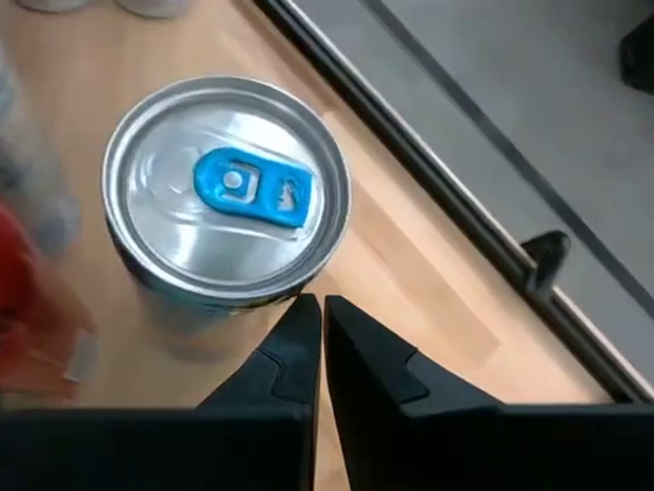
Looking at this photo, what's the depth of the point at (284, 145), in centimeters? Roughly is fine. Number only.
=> 12
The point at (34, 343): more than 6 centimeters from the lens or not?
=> Yes.
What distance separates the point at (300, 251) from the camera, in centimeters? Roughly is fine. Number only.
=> 11
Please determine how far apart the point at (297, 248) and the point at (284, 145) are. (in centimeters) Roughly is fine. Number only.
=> 3
